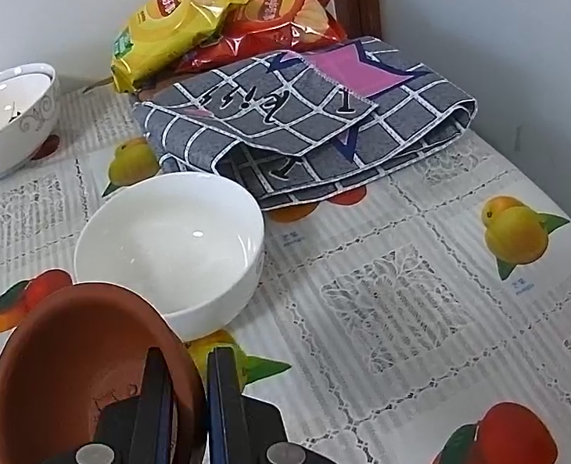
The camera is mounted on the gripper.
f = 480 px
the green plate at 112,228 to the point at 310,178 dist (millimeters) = not in the image
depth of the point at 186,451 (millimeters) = 96
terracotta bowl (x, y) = 86,379
